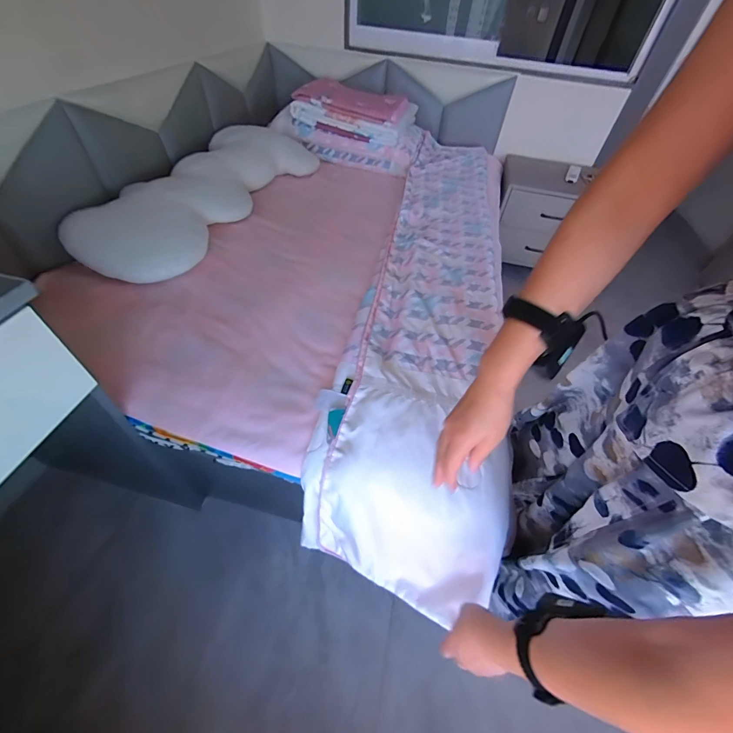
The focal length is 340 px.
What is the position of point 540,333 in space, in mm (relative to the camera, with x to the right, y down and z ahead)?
(170, -32, 330)

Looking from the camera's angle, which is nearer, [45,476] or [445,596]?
[445,596]

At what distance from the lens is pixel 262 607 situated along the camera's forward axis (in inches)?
31.65

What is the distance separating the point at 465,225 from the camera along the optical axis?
1.109 metres

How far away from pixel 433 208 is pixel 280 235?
21.05 inches

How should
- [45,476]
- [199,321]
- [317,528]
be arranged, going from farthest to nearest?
[45,476], [199,321], [317,528]

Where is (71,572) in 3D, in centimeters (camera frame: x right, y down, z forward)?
(-68.4, 47.7, 78.0)

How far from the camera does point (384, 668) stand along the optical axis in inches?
29.45

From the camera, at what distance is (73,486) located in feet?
2.813

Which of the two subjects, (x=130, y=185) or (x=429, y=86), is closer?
(x=130, y=185)

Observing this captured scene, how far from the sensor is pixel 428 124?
55.36 inches

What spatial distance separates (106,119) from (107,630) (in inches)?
46.52

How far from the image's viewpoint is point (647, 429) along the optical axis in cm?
30.1

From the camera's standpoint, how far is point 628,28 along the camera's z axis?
4.281ft

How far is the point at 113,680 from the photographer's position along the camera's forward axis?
671 millimetres

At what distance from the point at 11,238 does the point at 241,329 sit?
47.5 centimetres

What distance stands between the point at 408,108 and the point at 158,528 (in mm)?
1665

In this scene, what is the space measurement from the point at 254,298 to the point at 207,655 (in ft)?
2.639

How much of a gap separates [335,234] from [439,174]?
1.817 ft

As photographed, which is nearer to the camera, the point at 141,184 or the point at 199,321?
the point at 199,321

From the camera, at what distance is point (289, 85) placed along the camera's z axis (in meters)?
1.498

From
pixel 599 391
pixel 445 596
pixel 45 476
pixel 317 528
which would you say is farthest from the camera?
pixel 45 476

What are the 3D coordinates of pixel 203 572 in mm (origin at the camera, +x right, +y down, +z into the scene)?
(-400, 506, 826)
